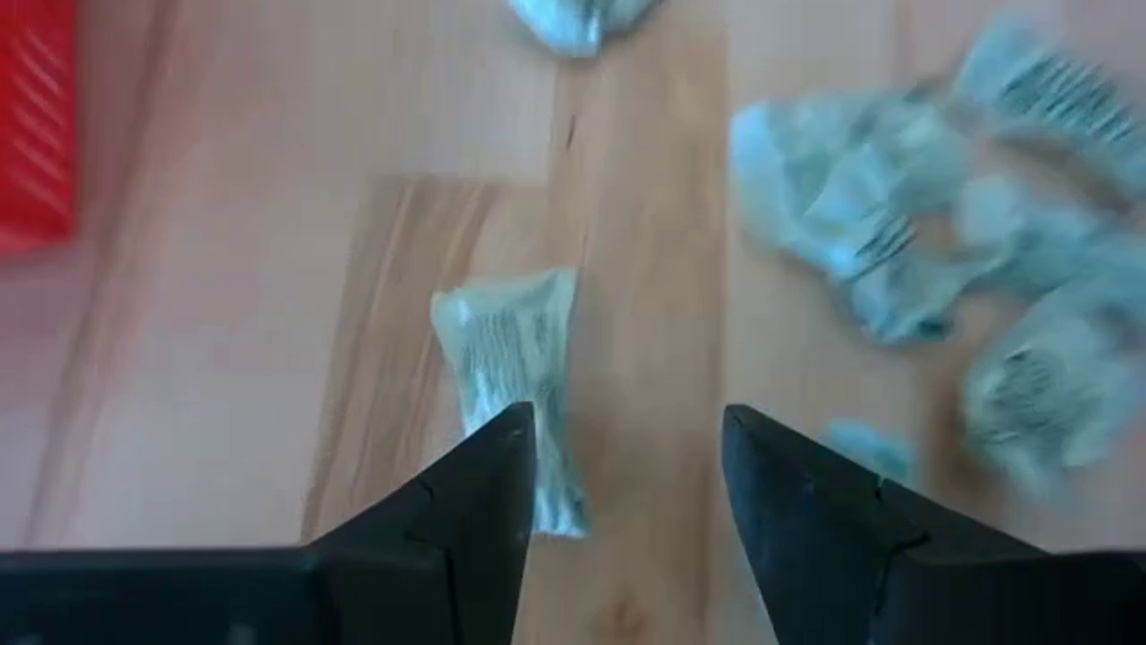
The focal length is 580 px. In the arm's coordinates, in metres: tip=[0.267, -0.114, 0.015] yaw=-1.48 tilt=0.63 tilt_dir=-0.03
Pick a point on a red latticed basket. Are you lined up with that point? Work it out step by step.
Red latticed basket: at (42, 42)
Going straight down, the gripper lands at: (618, 437)
Gap right in the image ≈ -0.128 m
Gap up in the image ≈ 0.084 m
Image right, in the arm's axes = (cos(yaw), sin(yaw)) = (cos(-1.48), sin(-1.48)) = (0.091, -0.996)
Image up, in the arm's axes = (-sin(yaw), cos(yaw)) = (0.996, 0.091)
Move = gap right × image right + gap up × image up = -0.128 × (0.091, -0.996) + 0.084 × (0.996, 0.091) = (0.072, 0.135) m
Goal = tip + move = (0.267, -0.114) + (0.072, 0.135) = (0.339, 0.021) m
Distance to move = √(0.072² + 0.135²) = 0.153 m
Lined up (within 0.02 m)? 0.153 ≥ 0.02, so no
